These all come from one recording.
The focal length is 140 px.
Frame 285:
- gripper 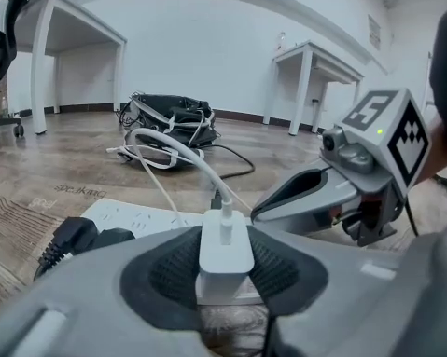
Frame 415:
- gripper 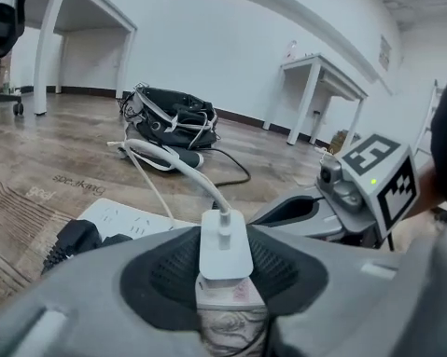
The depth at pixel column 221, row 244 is 91 mm.
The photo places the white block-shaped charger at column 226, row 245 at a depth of 91 mm.
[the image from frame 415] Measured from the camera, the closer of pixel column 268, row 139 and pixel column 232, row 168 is pixel column 232, row 168.
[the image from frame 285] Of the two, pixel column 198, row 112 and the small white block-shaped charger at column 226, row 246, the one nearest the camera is the small white block-shaped charger at column 226, row 246.
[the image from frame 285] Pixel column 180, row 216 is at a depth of 161 mm.
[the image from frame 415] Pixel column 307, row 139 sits 1723 mm from the camera.
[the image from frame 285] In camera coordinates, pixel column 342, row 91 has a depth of 1440 mm.
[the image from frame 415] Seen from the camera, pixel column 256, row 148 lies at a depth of 693 mm.
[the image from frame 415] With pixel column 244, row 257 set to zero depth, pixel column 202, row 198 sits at 181 mm.
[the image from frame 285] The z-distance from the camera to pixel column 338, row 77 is 908 mm.
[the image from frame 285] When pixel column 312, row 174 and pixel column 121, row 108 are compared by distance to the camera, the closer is pixel column 312, row 174.
